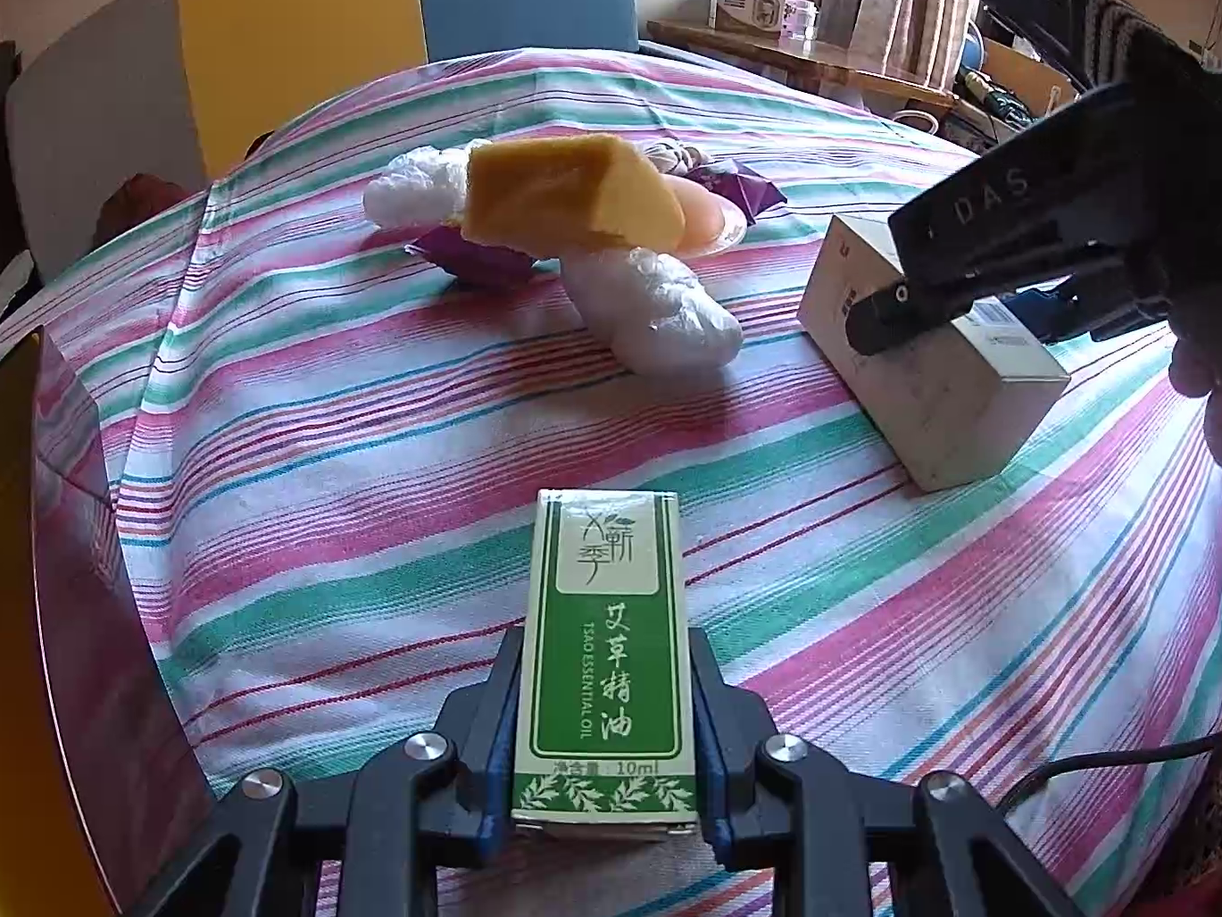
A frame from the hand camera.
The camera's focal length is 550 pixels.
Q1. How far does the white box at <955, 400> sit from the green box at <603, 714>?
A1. The distance is about 13.8 cm.

